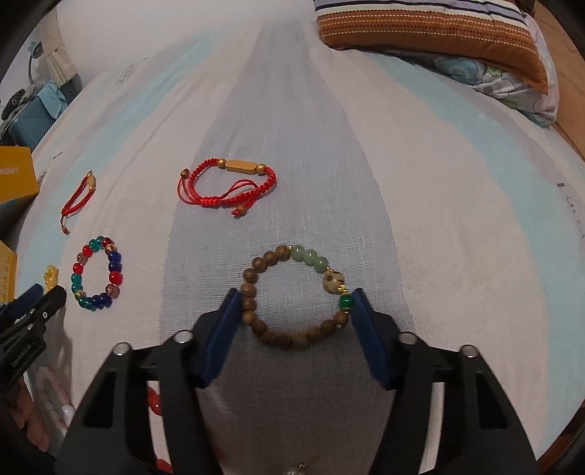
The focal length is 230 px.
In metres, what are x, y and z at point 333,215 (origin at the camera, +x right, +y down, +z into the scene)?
(0.022, -0.014, 0.143)

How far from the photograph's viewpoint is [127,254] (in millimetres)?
130

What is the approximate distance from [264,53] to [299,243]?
519 mm

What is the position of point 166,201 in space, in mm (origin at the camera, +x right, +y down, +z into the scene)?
(-104, -29, 153)

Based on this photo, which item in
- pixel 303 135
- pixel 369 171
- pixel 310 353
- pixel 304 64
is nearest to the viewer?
pixel 310 353

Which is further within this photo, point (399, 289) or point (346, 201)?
point (346, 201)

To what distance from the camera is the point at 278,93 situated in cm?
25.3

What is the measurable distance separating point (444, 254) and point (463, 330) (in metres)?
0.053

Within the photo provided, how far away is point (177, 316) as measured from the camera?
0.111m

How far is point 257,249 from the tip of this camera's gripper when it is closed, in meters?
0.039

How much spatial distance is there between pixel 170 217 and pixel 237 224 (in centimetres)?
5.5

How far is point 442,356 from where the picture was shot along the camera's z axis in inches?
2.55

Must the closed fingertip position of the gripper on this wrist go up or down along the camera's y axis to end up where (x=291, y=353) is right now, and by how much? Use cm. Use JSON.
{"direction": "down", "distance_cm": 2.1}

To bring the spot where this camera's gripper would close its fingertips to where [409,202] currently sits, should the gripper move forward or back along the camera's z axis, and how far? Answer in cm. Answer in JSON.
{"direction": "forward", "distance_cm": 1.9}

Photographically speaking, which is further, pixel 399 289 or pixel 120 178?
pixel 120 178

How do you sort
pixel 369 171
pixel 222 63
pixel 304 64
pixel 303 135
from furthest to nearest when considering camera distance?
pixel 222 63 > pixel 304 64 > pixel 303 135 > pixel 369 171

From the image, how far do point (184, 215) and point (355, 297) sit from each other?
12.4 centimetres

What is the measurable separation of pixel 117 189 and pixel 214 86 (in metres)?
0.243

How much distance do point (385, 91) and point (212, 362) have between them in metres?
0.359

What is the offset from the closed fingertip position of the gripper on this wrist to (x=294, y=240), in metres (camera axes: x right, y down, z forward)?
(-0.004, -0.035, 0.005)

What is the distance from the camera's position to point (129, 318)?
108mm

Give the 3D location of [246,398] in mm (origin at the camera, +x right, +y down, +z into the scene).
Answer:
(-26, 81, 90)

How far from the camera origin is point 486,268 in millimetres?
119

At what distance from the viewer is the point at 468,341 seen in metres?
0.097

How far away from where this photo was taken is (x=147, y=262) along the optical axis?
0.127m

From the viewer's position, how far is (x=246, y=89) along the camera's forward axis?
271 mm

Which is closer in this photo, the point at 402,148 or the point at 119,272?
the point at 119,272
